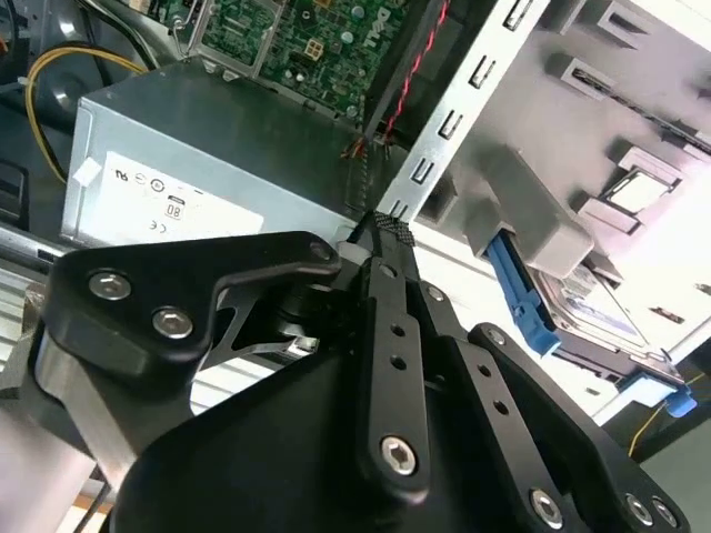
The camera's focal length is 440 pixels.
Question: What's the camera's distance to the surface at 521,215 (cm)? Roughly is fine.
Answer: 27 cm

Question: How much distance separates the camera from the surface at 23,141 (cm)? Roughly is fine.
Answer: 30 cm

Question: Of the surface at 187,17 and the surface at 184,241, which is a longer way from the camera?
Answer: The surface at 187,17

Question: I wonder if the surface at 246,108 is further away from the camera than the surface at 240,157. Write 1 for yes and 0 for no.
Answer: 1

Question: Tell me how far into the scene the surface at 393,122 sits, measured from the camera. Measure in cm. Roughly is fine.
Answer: 19 cm

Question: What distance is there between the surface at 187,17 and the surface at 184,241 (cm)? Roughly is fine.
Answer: 27 cm

